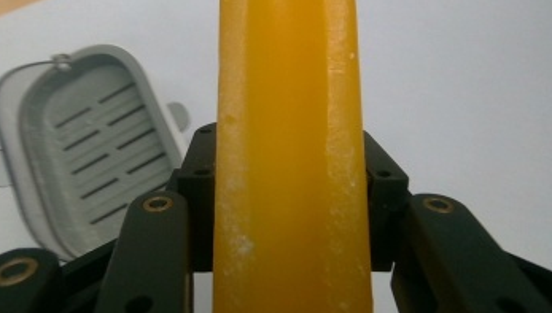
Input: Check which of pixel <299, 172> and the grey slotted tray at pixel <81, 159> is farther from the camera. Return JSON.
Output: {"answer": "grey slotted tray at pixel <81, 159>"}
Input: For pixel <546, 100> and pixel <450, 239>, whose distance to the camera is larger? Return JSON.
Output: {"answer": "pixel <546, 100>"}
Input: Checking: how far is pixel <164, 239> from the grey slotted tray at pixel <81, 159>? In cm, please. Return JSON.
Output: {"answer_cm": 16.4}
Input: Depth check: is pixel <415, 283> in front of pixel <69, 46> from the camera's point of view? Return JSON.
Output: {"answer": true}
